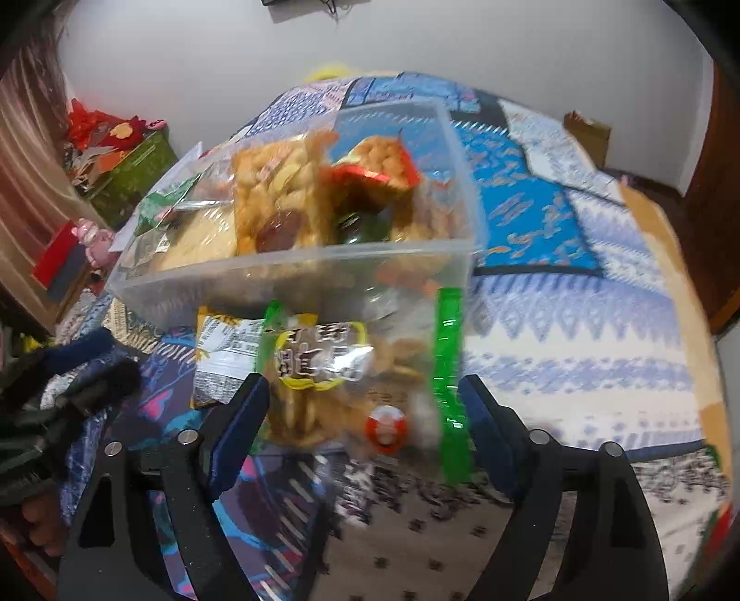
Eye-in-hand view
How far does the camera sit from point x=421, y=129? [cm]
20 centimeters

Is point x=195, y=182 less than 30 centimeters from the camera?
yes

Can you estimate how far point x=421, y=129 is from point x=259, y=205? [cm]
15 centimeters

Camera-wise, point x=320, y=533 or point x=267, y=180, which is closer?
point x=320, y=533

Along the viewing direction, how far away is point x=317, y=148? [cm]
13 centimeters

